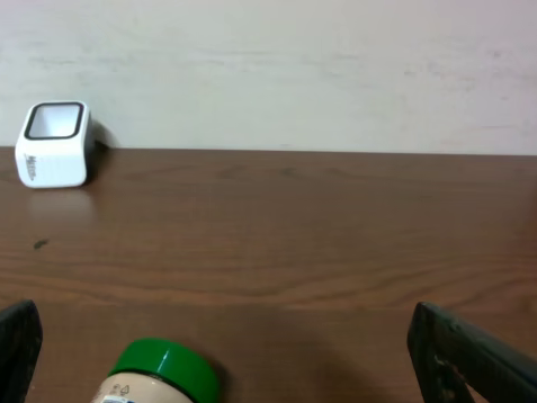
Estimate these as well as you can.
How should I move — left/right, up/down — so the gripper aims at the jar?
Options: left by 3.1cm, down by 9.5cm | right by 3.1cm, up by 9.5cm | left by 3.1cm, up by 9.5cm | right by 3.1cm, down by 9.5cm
left by 3.1cm, down by 9.5cm

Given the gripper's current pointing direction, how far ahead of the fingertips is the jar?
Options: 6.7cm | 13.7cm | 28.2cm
6.7cm

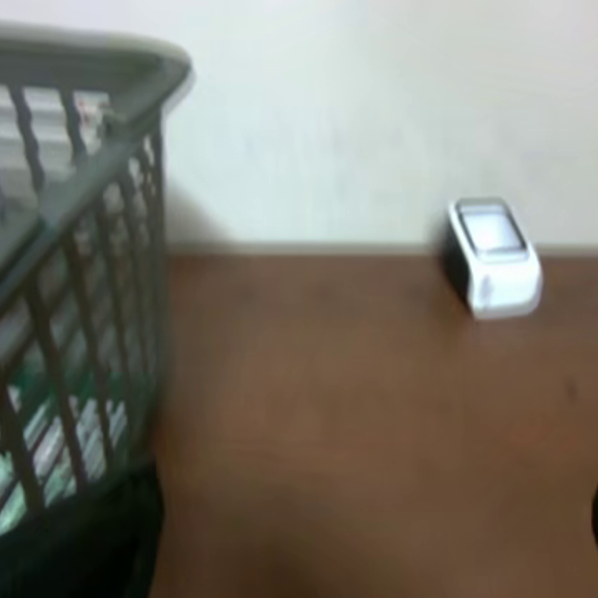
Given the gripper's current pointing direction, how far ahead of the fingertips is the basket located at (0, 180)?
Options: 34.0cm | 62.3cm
34.0cm

